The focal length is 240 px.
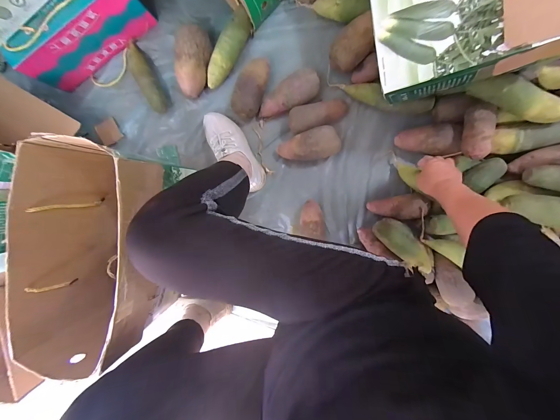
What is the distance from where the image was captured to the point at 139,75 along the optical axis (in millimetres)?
643

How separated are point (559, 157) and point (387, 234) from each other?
0.37 metres

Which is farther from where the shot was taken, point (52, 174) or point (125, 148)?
point (125, 148)

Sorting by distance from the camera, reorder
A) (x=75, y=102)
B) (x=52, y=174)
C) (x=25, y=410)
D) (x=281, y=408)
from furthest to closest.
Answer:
(x=75, y=102) > (x=25, y=410) > (x=52, y=174) > (x=281, y=408)

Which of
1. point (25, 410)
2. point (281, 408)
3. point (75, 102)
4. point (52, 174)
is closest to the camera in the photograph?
point (281, 408)

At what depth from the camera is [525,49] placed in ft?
1.17

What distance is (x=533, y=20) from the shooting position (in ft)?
1.11

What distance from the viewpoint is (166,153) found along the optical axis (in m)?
0.70

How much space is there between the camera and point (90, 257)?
49.1 cm

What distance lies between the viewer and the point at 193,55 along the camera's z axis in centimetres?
59.3

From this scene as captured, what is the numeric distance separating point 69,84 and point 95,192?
45.6cm

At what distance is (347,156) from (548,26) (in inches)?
15.41

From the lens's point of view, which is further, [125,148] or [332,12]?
[125,148]

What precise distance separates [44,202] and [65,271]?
0.14 m

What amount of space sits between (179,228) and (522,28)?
56.4cm

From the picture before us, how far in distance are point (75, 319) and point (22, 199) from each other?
0.865ft

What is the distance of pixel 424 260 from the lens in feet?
1.98

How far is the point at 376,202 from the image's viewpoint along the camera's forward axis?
62.6cm

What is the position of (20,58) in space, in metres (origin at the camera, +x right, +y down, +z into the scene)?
(-0.621, -0.363, 0.567)

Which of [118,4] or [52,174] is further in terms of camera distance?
[118,4]

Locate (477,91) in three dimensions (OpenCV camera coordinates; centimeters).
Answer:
(42.6, -25.4, 50.9)

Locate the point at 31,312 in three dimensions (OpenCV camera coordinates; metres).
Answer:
(-0.425, 0.175, 0.407)

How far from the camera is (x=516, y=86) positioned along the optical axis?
0.47 meters
